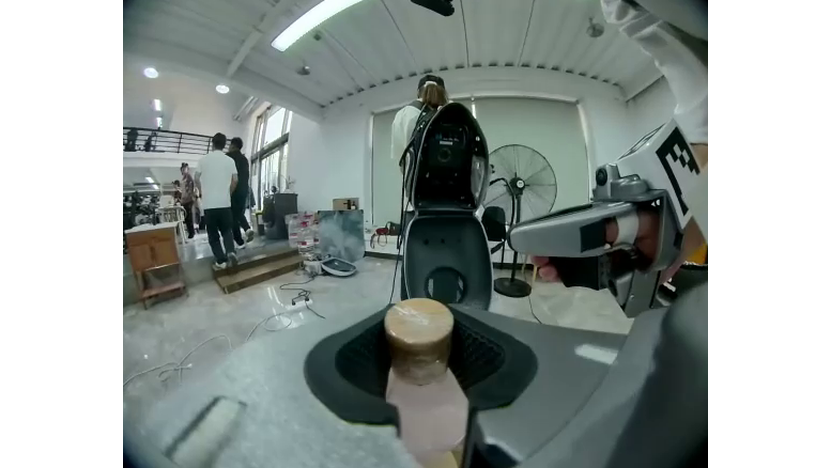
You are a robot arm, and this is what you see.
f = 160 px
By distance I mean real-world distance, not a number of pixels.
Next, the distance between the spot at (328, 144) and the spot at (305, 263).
218 cm

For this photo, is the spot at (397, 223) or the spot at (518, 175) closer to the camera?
the spot at (518, 175)

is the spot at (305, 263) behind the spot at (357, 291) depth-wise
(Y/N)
Y

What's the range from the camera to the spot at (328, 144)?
254 cm

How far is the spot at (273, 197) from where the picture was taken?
221 cm

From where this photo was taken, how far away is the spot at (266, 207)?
234 cm

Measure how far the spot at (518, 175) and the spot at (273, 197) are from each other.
354 cm

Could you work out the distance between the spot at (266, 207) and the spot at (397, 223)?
250 cm

